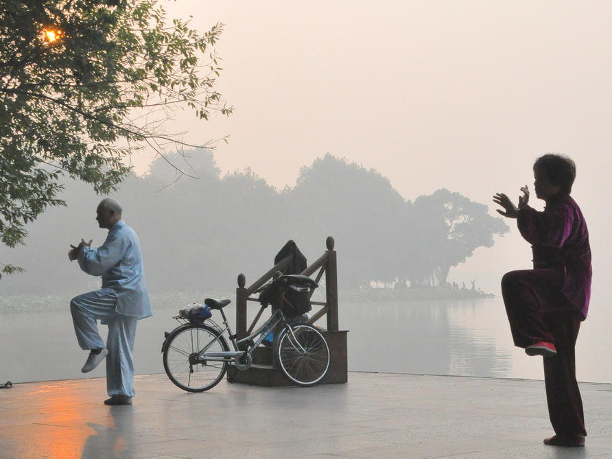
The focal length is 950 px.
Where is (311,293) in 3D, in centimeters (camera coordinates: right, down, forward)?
(6, 70, 1051)

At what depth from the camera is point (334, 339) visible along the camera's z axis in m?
10.6

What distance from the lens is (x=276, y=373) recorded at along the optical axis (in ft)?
33.8

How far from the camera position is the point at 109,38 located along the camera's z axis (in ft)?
41.9

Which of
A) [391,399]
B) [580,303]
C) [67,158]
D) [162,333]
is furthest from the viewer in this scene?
[162,333]

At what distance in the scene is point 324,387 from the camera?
33.4 feet

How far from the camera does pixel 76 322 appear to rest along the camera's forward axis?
8632 mm

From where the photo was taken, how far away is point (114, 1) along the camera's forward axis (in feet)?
35.4

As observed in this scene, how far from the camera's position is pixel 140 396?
9546 millimetres

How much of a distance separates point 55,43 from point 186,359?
405cm

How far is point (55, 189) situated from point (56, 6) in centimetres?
386

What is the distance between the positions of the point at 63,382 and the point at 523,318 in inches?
290

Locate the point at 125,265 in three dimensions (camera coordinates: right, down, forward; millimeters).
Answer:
(-1676, 339, 8883)

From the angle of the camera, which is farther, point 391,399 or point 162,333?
point 162,333

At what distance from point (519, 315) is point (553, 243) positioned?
47cm

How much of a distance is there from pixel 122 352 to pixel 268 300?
2.08 meters

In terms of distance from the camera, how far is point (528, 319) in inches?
223

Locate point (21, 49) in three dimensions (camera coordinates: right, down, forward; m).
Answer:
(-3.37, -2.14, 11.31)

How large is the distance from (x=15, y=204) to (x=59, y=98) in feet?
8.10

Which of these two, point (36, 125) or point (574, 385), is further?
point (36, 125)

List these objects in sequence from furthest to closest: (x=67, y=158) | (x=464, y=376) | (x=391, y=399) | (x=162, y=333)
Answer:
(x=162, y=333)
(x=67, y=158)
(x=464, y=376)
(x=391, y=399)

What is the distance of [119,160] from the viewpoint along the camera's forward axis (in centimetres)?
1471

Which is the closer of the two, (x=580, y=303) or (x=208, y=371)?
(x=580, y=303)
